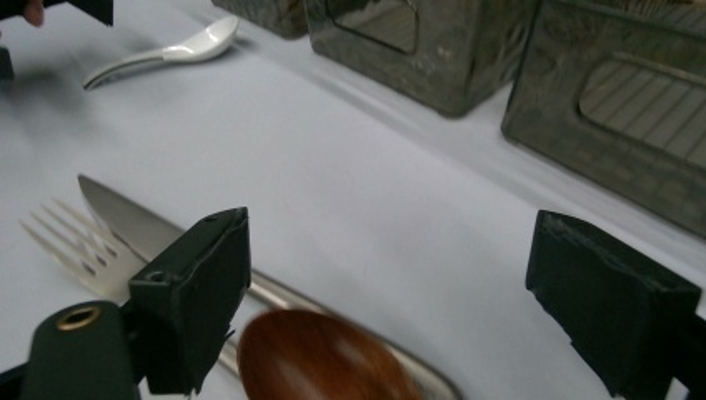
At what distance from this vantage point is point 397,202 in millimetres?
185

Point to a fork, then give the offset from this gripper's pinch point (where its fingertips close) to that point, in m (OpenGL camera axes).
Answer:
(72,239), offset (-0.156, -0.014, -0.076)

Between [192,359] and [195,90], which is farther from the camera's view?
[195,90]

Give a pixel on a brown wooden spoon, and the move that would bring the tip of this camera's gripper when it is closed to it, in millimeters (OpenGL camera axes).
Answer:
(323, 357), offset (-18, -45, -7)

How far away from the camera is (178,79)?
29.1cm

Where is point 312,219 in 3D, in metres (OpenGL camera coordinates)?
(-0.020, -0.010, -0.183)

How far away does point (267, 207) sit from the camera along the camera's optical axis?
19.1 centimetres

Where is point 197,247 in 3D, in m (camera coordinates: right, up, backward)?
(-0.031, -0.009, -0.072)

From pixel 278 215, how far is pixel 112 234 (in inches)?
3.39

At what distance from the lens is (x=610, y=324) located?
0.229 feet

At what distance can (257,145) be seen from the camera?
22.5 cm

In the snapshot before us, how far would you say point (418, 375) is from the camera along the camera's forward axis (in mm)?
128

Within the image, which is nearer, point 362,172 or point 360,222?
point 360,222

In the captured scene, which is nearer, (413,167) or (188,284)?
(188,284)

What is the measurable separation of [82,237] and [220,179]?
0.247 feet

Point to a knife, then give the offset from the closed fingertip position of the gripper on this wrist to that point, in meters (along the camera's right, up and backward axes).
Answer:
(125, 219), offset (-0.127, -0.003, -0.074)

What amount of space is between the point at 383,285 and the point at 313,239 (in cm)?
4.2

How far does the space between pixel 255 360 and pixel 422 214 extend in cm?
10.0

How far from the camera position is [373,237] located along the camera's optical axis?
172 millimetres

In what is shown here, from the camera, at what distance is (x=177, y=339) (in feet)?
0.203
